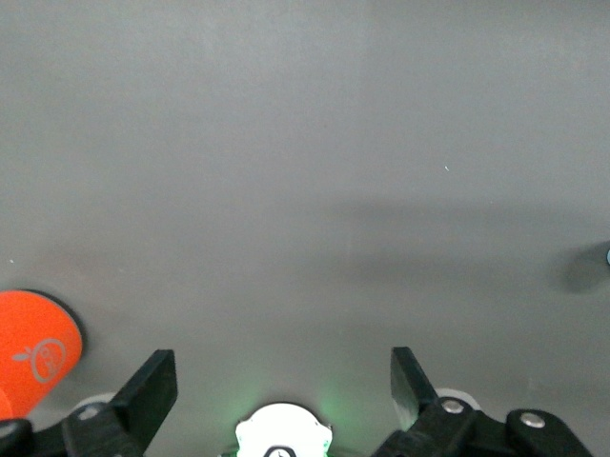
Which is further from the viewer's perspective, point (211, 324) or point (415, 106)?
point (211, 324)

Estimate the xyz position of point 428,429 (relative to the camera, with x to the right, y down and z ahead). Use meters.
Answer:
(0.032, 0.052, 0.097)

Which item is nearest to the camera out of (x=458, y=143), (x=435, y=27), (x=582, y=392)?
(x=435, y=27)

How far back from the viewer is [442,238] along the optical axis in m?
0.583

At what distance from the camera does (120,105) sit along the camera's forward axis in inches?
20.75

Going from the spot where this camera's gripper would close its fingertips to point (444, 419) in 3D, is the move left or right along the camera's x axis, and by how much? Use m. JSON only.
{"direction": "right", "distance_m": 0.048}

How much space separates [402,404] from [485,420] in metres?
0.032

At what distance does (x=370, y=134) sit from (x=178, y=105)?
0.278 m

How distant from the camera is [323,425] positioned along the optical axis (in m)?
0.716

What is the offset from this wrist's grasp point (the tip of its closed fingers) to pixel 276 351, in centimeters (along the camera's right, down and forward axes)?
(-4.5, 15.2, 49.7)

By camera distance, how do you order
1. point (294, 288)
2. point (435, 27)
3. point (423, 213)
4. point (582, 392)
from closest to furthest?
point (435, 27)
point (423, 213)
point (294, 288)
point (582, 392)

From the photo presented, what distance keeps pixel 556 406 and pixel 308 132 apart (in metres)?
0.679

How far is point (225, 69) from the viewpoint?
50.8 cm

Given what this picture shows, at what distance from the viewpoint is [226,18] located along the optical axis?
0.487m

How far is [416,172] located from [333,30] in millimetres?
229

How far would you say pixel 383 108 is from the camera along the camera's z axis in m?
0.521

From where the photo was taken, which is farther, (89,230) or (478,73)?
(89,230)

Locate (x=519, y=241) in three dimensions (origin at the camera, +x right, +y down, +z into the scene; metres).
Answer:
(0.336, 0.014, 0.582)

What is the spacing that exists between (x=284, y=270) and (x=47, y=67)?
450 millimetres

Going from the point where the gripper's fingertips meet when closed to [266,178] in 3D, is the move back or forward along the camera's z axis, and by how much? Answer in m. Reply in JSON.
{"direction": "forward", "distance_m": 0.394}

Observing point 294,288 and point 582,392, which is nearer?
point 294,288

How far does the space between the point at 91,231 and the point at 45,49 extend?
0.874 ft

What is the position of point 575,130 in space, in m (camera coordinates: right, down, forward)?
(0.383, -0.146, 0.525)

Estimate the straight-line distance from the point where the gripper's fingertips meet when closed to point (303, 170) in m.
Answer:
0.418

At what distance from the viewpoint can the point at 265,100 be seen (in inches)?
20.51

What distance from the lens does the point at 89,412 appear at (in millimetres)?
105

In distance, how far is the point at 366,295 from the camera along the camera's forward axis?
619mm
